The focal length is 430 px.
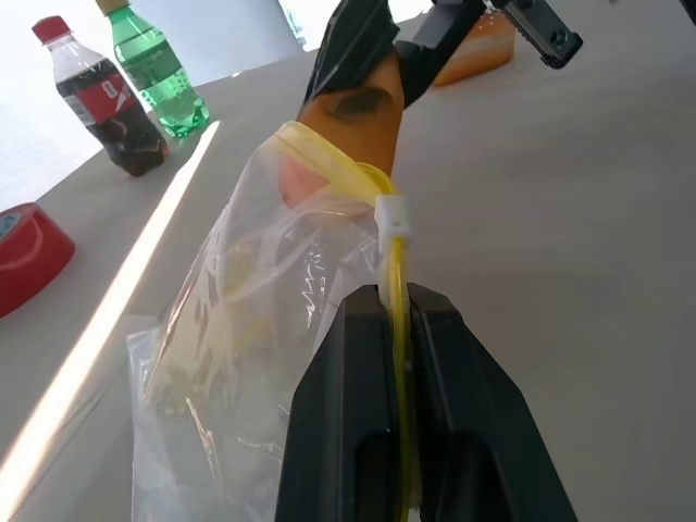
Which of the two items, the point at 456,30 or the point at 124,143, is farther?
the point at 124,143

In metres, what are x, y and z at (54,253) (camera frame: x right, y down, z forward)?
(-0.252, -0.005, 0.362)

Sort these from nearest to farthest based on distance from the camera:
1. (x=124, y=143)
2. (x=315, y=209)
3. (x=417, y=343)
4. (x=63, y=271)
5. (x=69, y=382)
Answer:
(x=417, y=343) < (x=315, y=209) < (x=69, y=382) < (x=63, y=271) < (x=124, y=143)

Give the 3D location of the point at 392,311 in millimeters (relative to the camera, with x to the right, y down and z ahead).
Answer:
(8, 10, 80)

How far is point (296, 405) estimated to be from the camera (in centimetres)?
6.5

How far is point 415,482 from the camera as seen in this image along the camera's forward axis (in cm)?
6.9

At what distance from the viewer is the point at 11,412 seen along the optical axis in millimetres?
238

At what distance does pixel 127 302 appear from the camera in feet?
0.922

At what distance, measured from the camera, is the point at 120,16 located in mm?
448

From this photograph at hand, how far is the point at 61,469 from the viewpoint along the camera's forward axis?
191 millimetres

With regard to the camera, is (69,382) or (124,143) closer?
(69,382)

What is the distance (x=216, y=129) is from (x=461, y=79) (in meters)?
0.297

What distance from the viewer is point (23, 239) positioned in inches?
13.50

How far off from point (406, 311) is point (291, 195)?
3.08 inches

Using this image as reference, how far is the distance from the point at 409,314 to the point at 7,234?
387 millimetres

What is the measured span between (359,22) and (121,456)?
0.200 m

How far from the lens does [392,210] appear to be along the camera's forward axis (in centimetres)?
9.4

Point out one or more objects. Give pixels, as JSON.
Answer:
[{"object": "clear plastic bag", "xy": [260, 327]}]
